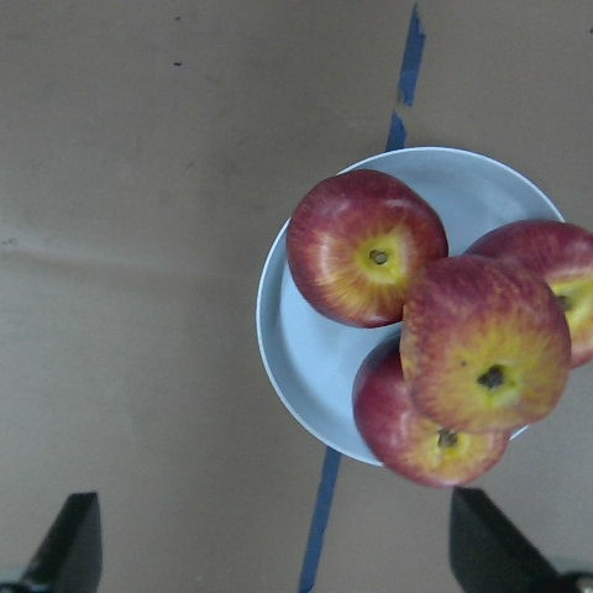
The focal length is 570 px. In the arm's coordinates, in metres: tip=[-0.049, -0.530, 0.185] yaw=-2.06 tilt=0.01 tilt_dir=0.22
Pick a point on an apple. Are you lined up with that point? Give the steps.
Apple: pixel (363, 231)
Going straight down, the gripper lands at: (254, 365)
Offset right in the image ≈ 0.049 m
Offset up in the image ≈ 0.077 m
Image right, in the arm's axes = (cos(yaw), sin(yaw)) = (cos(-2.06), sin(-2.06)) = (-0.470, -0.883)
Image up, in the arm's axes = (-sin(yaw), cos(yaw)) = (0.883, -0.470)
Move = offset right * image right + offset up * image up = 0.049 * (-0.470, -0.883) + 0.077 * (0.883, -0.470) = (0.045, -0.079) m
Target = tip + move = (-0.049, -0.530) + (0.045, -0.079) = (-0.004, -0.609) m
Distance to move = sqrt(0.045^2 + (-0.079)^2) = 0.091 m
Lined up (within 0.02 m)? 0.091 >= 0.02, so no
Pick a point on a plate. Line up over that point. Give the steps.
Plate: pixel (314, 355)
Going straight down, the gripper lands at: (254, 365)
Offset right in the image ≈ 0.035 m
Offset up in the image ≈ 0.007 m
Image right, in the arm's axes = (cos(yaw), sin(yaw)) = (cos(-2.06), sin(-2.06)) = (-0.470, -0.883)
Image up, in the arm's axes = (-sin(yaw), cos(yaw)) = (0.883, -0.470)
Move = offset right * image right + offset up * image up = 0.035 * (-0.470, -0.883) + 0.007 * (0.883, -0.470) = (-0.010, -0.034) m
Target = tip + move = (-0.049, -0.530) + (-0.010, -0.034) = (-0.059, -0.564) m
Distance to move = sqrt((-0.010)^2 + (-0.034)^2) = 0.035 m
Lined up before the move (within 0.02 m)? 0.035 >= 0.02, so no
